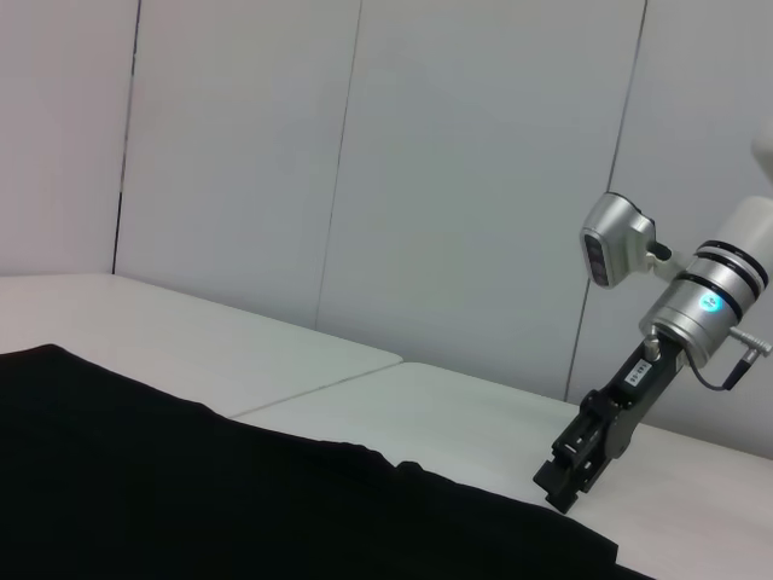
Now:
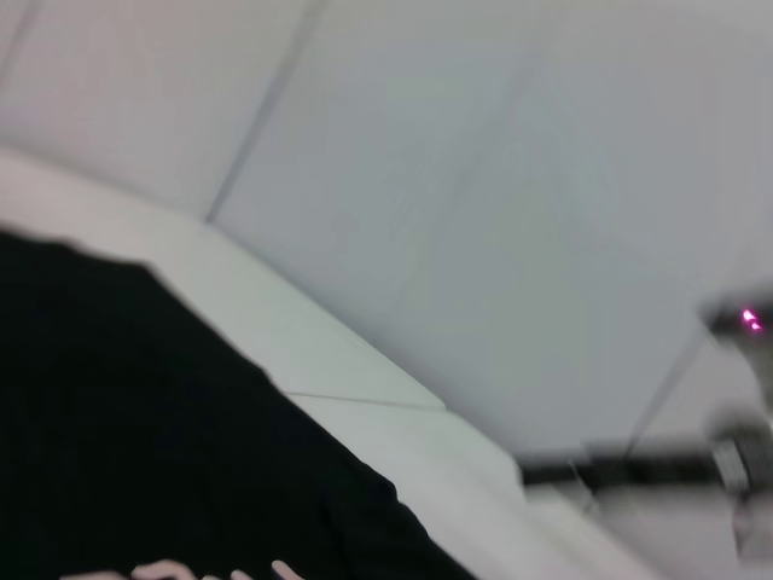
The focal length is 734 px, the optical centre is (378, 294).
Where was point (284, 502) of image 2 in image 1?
[254, 529]
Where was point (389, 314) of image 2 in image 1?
[318, 294]
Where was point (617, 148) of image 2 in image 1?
[464, 51]
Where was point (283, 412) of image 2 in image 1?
[232, 438]
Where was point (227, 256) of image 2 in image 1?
[139, 301]
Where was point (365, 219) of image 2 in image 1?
[258, 212]
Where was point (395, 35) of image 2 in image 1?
[213, 22]
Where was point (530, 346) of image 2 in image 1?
[459, 270]
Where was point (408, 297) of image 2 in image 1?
[329, 270]
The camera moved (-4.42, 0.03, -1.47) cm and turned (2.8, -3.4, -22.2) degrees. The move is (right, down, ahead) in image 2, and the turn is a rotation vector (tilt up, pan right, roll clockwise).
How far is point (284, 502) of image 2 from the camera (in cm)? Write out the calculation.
In image 1: (254, 529)
Lens distortion: small
Corrected for the turn = (254, 529) rotated by (-2.8, 3.4, 22.2) degrees = (209, 509)
Disparity in x = 209 − 284 = -75 px
Pixels from centre = 209 − 378 = -169 px
Depth = (focal length × move right − pixels from centre × move ahead) ÷ disparity = (734 × (-4.42) − (-169) × (-1.47)) ÷ (-75) = (-3244.28 − 248.43) ÷ (-75) = -3492.71 ÷ (-75) = 46.6 cm
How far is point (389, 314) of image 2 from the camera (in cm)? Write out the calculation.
In image 1: (318, 294)
Lens distortion: small
Corrected for the turn = (318, 294) rotated by (-2.8, 3.4, 22.2) degrees = (358, 315)
Disparity in x = 358 − 389 = -31 px
Pixels from centre = 358 − 378 = -20 px
Depth = (focal length × move right − pixels from centre × move ahead) ÷ disparity = (734 × (-4.42) − (-20) × (-1.47)) ÷ (-31) = (-3244.28 − 29.4) ÷ (-31) = -3273.68 ÷ (-31) = 105.6 cm
